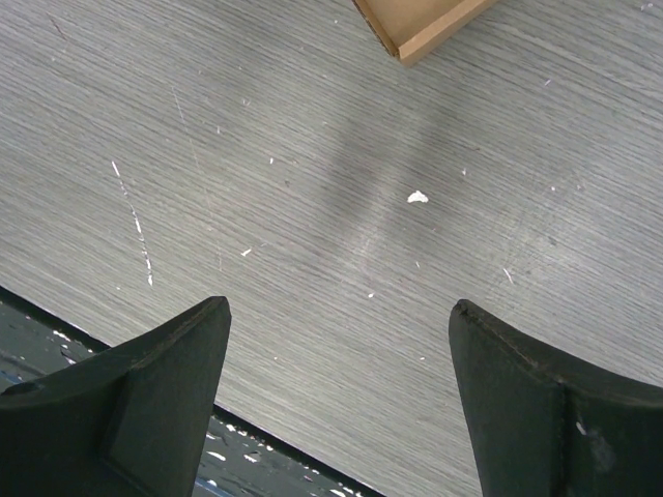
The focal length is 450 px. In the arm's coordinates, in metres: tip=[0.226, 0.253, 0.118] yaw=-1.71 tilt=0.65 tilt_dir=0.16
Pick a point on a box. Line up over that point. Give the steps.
Box: pixel (406, 26)
Where the gripper would land: (379, 238)
Offset right in the picture ≈ 0.011 m
Offset up in the picture ≈ 0.107 m
Picture right, in the arm's axes = (cos(yaw), sin(yaw)) = (cos(-1.71), sin(-1.71)) = (-0.139, -0.990)
Picture up, in the arm's axes = (-sin(yaw), cos(yaw)) = (0.990, -0.139)
Move = offset right * picture right + offset up * picture up = 0.011 * (-0.139, -0.990) + 0.107 * (0.990, -0.139) = (0.104, -0.026) m
New position = tip + move = (0.226, 0.253) + (0.104, -0.026) = (0.330, 0.227) m
Length of the move = sqrt(0.104^2 + (-0.026)^2) = 0.107 m
Lined up to begin with (within 0.02 m)? 0.107 >= 0.02, so no
